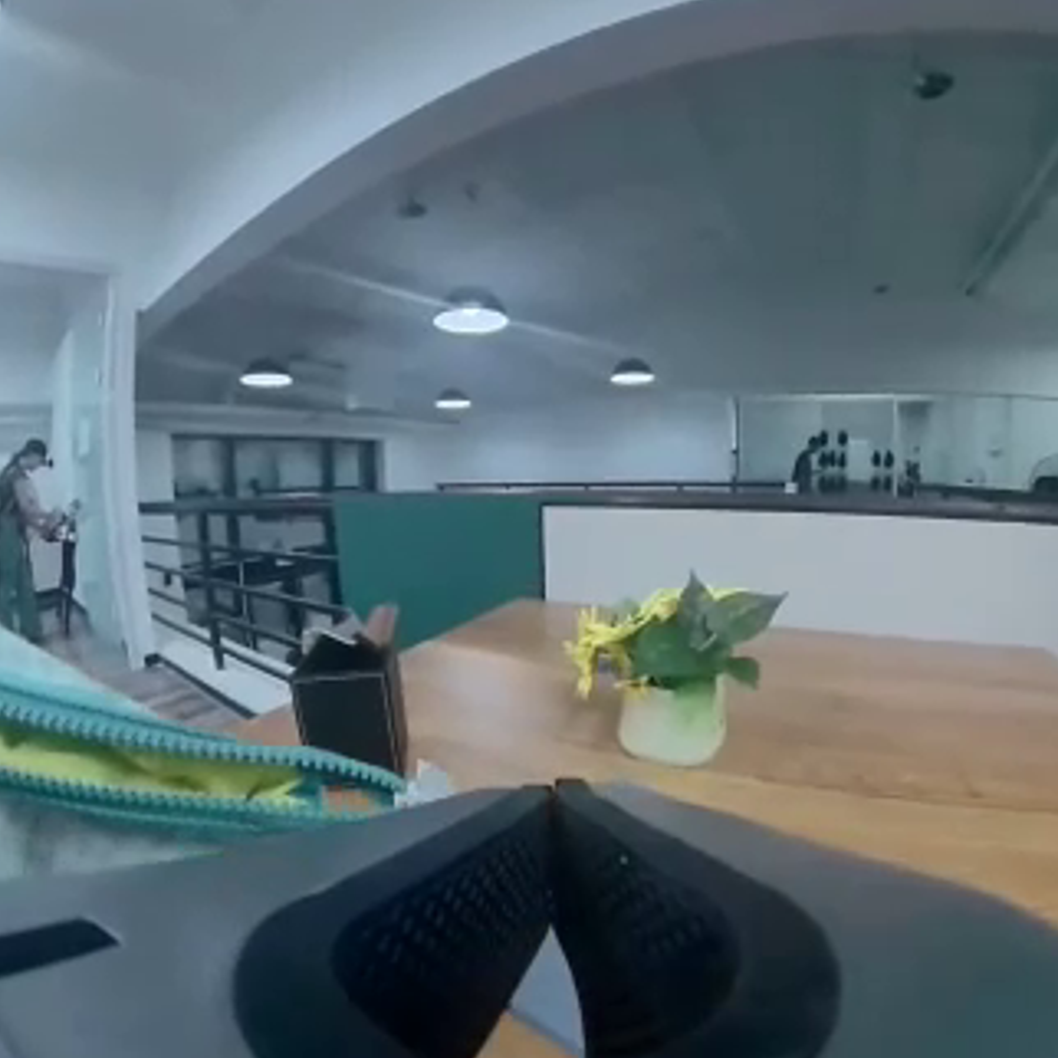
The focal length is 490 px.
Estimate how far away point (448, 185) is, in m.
2.927
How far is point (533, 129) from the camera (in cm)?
252.0
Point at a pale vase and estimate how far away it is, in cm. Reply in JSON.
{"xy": [665, 724], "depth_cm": 44.1}
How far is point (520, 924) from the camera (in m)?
0.091
